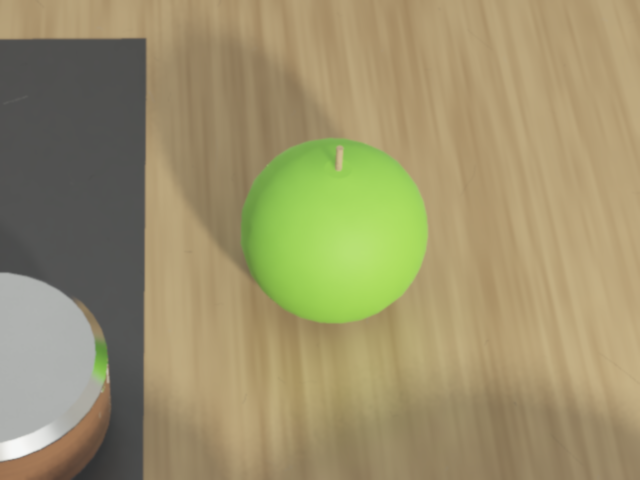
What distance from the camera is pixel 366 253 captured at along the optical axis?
644mm

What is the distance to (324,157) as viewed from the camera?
0.657 meters

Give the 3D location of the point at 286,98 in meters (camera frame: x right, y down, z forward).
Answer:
(-0.014, -0.060, 0.771)

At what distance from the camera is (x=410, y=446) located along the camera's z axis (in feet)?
2.127

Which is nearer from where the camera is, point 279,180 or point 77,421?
point 77,421

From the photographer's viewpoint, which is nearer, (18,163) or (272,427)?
(272,427)

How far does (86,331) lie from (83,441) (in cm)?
3.9

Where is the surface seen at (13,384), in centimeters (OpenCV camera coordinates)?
(-10.3, 4.9, 61.5)

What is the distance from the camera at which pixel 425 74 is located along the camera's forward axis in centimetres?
78.6

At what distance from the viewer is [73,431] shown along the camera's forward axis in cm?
61.0

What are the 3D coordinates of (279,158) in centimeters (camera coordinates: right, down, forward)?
(-1.5, -3.0, 66.7)

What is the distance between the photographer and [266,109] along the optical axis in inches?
30.16

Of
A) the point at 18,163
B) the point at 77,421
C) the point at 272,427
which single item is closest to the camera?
the point at 77,421

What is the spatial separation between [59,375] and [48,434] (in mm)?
24

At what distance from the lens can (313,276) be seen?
2.120ft

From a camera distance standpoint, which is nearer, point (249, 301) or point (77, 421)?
point (77, 421)

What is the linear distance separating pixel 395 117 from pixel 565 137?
7.1 cm

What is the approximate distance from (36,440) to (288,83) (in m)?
0.235

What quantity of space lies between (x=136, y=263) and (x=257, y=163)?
0.240 ft

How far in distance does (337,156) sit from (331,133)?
0.368ft

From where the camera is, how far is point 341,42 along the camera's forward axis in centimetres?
79.8

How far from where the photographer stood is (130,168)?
738 millimetres

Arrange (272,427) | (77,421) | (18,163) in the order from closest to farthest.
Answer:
(77,421)
(272,427)
(18,163)
